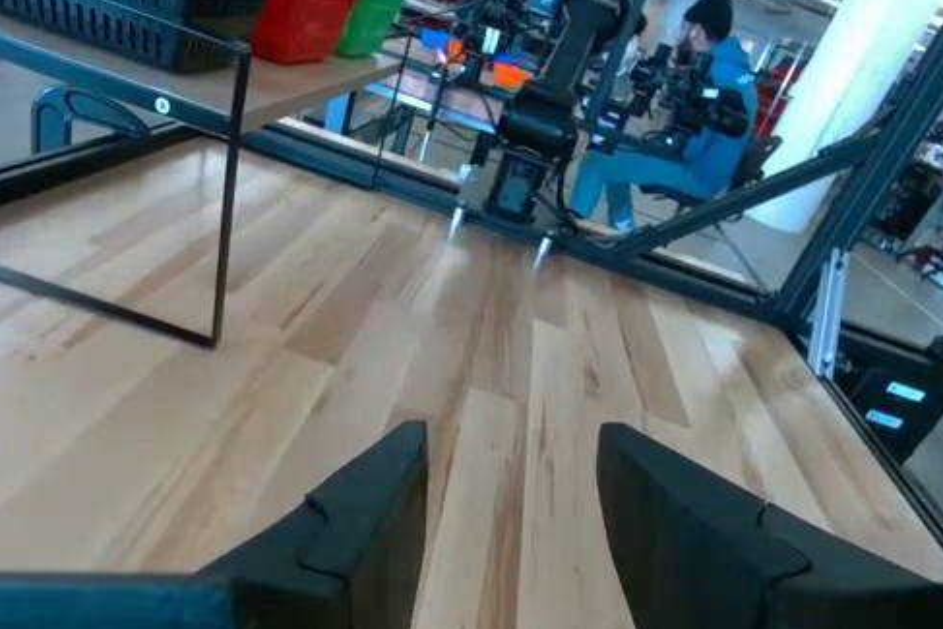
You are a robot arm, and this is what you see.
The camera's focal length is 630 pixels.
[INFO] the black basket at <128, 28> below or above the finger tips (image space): above
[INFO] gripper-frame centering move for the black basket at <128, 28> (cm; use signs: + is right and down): -18.1, -9.9
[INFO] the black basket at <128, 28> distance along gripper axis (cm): 25.1
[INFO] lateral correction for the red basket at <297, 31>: left
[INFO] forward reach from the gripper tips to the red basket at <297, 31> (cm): 39.8
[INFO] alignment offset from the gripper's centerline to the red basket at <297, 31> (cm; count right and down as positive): -13.3, -11.4
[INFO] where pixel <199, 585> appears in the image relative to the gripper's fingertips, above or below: below
